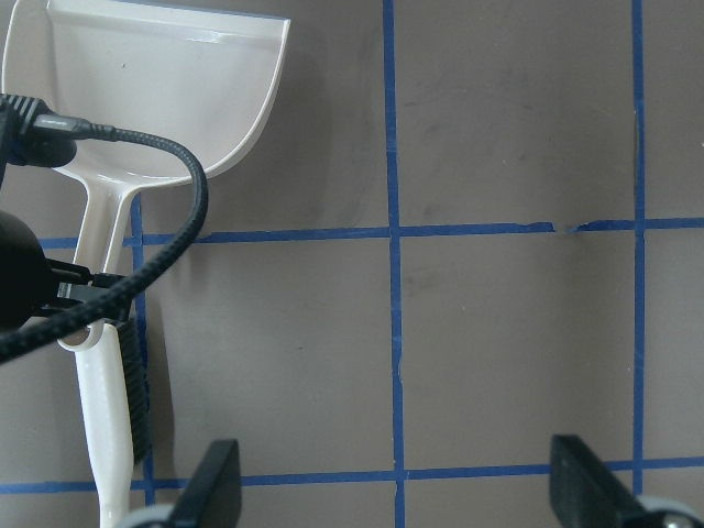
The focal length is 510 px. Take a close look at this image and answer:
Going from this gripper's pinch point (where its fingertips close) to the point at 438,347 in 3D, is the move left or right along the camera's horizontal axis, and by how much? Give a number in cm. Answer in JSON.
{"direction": "right", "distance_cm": 6.6}

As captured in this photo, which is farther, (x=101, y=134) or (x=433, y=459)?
(x=433, y=459)

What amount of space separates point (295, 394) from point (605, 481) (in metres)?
0.401

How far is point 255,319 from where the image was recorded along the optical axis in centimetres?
48.8

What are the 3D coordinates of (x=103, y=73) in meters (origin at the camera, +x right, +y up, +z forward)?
(-0.236, 0.174, 0.469)

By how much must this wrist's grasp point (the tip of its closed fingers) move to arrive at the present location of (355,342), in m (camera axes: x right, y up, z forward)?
(-0.013, -0.019, 0.332)

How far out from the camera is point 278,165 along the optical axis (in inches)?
18.89

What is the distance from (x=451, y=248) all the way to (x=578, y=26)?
238 millimetres

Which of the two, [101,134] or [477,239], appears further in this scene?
[477,239]

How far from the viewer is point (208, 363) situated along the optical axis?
0.490 metres

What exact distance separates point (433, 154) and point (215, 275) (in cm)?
23.8

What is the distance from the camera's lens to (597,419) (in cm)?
50.0

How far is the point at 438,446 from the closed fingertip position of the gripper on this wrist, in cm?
36.6

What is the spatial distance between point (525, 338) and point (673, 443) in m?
0.186

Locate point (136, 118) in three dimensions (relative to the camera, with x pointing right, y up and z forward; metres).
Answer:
(-0.207, 0.133, 0.473)

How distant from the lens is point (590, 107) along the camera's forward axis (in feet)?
1.577

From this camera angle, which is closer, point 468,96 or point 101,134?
point 101,134

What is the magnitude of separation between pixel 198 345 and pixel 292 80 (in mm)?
267

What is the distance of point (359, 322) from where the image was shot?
490mm

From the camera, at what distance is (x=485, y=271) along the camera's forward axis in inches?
19.25

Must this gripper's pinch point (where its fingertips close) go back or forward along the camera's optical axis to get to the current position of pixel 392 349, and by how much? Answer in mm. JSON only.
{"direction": "forward", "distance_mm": 333}

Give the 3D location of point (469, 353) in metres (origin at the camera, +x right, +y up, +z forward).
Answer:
(0.107, -0.090, 0.494)

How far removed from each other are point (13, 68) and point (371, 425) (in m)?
0.462

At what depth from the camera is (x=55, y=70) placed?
1.538 ft

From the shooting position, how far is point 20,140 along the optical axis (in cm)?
26.6
